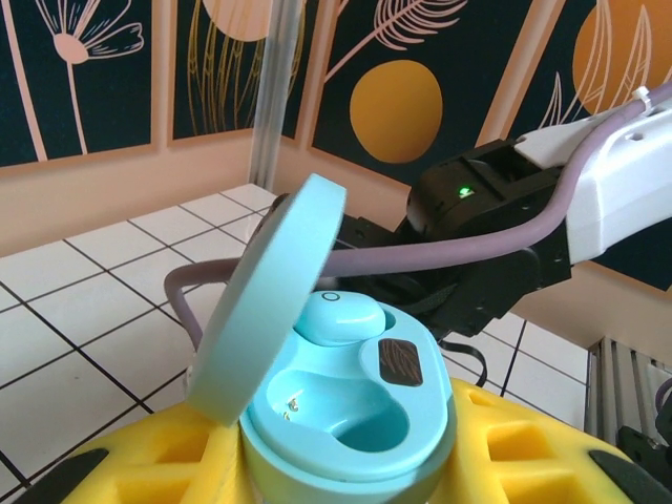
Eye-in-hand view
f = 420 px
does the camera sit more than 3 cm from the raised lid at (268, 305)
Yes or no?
Yes

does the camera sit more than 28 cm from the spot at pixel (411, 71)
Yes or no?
Yes

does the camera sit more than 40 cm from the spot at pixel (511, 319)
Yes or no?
Yes

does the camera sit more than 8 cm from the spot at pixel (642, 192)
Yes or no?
Yes

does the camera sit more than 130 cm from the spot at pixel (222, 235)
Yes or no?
No

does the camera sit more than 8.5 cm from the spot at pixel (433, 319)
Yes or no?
Yes

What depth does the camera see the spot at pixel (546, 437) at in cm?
6.8 cm

